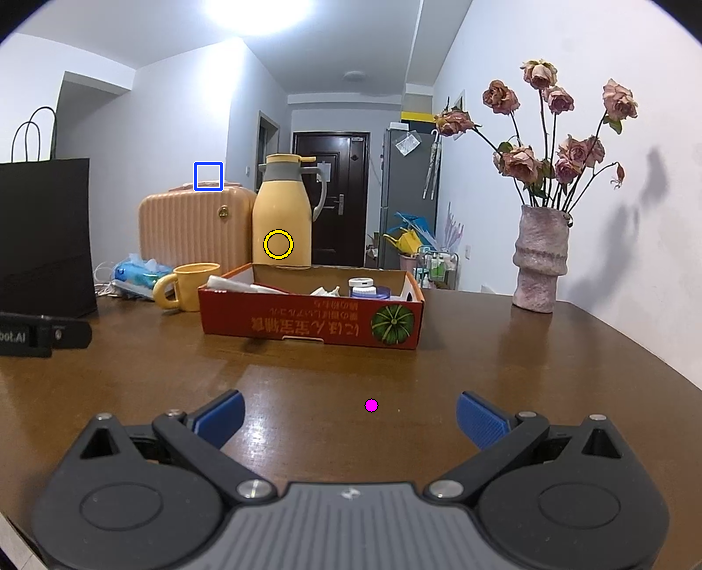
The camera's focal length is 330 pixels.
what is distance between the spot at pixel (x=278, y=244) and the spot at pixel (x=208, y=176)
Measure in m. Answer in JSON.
{"answer_m": 2.564}
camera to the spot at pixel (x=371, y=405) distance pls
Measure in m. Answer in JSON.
{"answer_m": 0.323}
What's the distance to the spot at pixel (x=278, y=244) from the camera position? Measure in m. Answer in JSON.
{"answer_m": 0.694}
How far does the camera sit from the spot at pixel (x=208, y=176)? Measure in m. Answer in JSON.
{"answer_m": 2.651}
